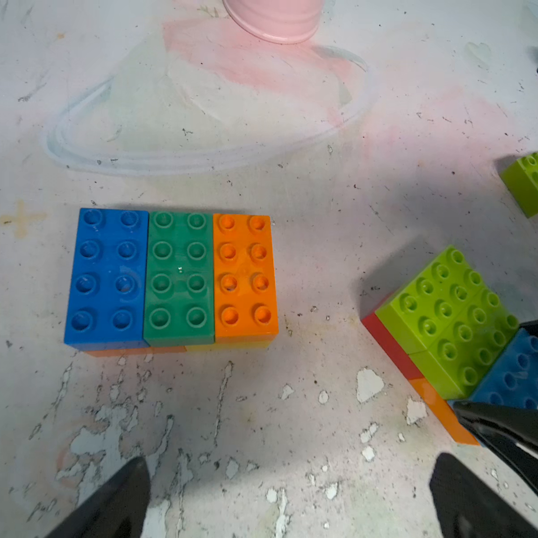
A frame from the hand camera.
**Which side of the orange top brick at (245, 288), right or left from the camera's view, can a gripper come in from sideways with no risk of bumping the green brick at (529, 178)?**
Left

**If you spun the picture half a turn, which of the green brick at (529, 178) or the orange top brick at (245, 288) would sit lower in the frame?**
The green brick

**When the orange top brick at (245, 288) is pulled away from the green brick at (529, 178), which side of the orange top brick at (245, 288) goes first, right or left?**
Left

